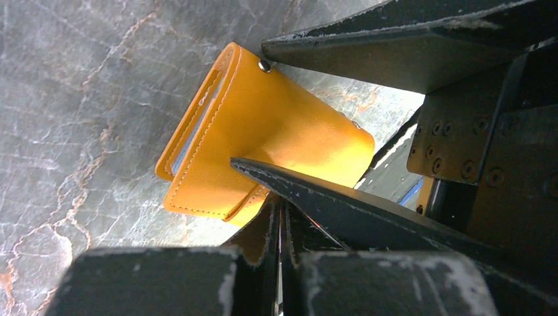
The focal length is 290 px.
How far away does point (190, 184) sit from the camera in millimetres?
130

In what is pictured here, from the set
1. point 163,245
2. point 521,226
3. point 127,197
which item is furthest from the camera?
point 163,245

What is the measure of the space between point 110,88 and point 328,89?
10.4 centimetres

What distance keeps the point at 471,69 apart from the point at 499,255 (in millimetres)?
57

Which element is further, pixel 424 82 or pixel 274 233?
pixel 424 82

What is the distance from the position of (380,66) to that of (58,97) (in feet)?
0.396

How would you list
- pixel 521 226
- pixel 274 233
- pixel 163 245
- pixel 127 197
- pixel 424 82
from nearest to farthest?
pixel 521 226, pixel 274 233, pixel 424 82, pixel 127 197, pixel 163 245

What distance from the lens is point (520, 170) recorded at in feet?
0.234

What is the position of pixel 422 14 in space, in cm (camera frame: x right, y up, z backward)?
(3.8, 4.0, -7.7)

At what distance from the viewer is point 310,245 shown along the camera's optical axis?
7.8 centimetres

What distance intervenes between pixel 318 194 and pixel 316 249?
23mm

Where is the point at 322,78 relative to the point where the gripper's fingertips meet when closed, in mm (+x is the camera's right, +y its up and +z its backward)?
(23, 62, -4)

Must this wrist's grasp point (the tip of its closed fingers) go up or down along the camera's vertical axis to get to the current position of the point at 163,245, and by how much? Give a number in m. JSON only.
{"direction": "down", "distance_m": 0.031}

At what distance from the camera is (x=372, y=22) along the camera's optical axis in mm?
87

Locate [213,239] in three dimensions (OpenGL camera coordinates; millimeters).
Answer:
(-43, -50, -176)

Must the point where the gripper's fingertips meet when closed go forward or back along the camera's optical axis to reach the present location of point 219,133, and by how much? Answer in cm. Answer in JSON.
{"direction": "back", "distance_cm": 2.6}

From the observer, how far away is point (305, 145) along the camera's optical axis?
5.74 inches

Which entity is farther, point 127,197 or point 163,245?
point 163,245

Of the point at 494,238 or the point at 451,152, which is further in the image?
the point at 451,152

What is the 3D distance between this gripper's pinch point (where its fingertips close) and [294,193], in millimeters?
49

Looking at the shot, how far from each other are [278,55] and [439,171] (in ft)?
0.254

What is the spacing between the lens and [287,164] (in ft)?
0.480

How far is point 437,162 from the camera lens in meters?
0.107

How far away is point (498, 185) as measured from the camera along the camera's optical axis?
0.254 feet

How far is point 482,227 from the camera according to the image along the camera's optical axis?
0.080 m

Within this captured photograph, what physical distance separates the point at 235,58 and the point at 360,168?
0.100 metres

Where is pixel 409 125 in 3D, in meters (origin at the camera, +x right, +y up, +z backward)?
(0.092, 0.024, -0.206)
